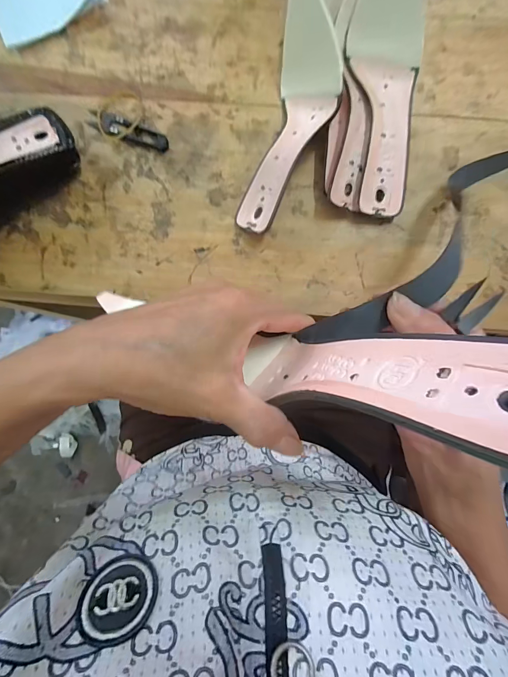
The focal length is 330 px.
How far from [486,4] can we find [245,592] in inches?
24.17

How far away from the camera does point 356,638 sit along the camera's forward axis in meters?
0.16

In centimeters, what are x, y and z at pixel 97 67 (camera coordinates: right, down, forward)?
(-18.5, -31.9, 38.7)

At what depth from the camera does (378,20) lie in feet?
1.06

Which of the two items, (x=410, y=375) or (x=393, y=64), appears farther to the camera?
(x=393, y=64)

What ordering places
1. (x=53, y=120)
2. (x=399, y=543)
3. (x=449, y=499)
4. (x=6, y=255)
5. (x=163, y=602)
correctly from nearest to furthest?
(x=163, y=602), (x=399, y=543), (x=449, y=499), (x=53, y=120), (x=6, y=255)

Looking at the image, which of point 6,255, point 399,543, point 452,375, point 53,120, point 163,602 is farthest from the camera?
point 6,255

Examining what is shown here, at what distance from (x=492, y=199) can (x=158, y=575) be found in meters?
0.47

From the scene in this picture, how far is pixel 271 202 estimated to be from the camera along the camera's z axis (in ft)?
1.13

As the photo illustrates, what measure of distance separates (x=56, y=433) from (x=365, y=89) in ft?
3.75

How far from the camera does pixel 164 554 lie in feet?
0.59

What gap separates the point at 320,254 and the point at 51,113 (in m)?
0.32

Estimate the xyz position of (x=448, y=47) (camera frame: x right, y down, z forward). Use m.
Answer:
(0.223, -0.332, 0.376)

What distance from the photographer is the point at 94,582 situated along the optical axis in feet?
0.55

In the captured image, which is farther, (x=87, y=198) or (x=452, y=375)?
(x=87, y=198)

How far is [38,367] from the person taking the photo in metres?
0.15

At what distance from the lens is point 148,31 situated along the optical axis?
38.6 centimetres

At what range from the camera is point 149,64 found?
0.39 meters

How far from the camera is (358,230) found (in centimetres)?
37.0

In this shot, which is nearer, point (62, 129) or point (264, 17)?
point (62, 129)

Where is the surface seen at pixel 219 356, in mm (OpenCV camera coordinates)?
(-18, 9, 167)

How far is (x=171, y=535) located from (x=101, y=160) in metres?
0.40

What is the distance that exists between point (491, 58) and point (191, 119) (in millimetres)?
348
